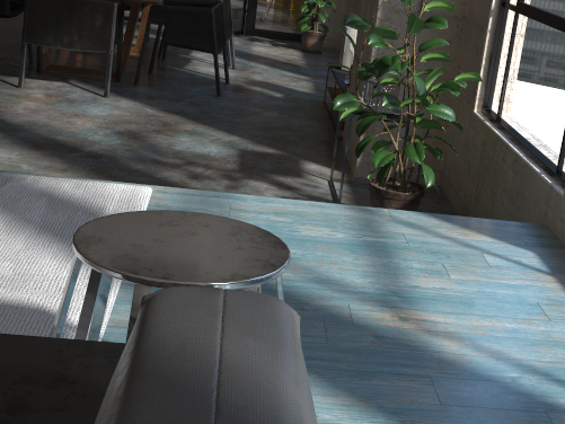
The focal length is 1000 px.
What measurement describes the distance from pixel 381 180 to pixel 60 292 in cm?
257

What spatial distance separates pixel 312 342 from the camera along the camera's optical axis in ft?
9.41

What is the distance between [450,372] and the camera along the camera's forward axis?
277cm

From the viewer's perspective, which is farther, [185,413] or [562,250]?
[562,250]

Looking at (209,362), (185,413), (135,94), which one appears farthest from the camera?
(135,94)

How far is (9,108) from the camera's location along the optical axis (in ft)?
23.8

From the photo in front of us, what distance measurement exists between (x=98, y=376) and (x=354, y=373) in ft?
3.71

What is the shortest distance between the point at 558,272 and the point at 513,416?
1267 mm

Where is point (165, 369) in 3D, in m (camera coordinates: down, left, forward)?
(0.17, 0.13, 1.10)

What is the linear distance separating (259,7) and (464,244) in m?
9.21

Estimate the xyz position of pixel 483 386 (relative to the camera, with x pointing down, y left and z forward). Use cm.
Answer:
(48, -55, 271)

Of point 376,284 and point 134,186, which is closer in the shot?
point 376,284

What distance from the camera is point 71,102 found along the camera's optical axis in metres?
7.71

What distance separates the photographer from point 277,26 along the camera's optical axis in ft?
41.8

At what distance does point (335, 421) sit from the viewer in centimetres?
244

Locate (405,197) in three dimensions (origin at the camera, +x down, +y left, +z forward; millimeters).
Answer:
(-75, -658, 5314)

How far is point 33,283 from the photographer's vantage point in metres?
3.05

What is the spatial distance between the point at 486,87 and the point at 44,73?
4338mm

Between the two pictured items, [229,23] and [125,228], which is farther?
[229,23]

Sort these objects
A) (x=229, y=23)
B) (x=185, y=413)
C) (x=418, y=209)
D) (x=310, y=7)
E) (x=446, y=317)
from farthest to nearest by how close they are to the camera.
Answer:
(x=310, y=7)
(x=229, y=23)
(x=418, y=209)
(x=446, y=317)
(x=185, y=413)

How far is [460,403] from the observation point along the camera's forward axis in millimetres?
2600

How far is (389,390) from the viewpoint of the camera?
103 inches

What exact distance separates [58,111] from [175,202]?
3.62m
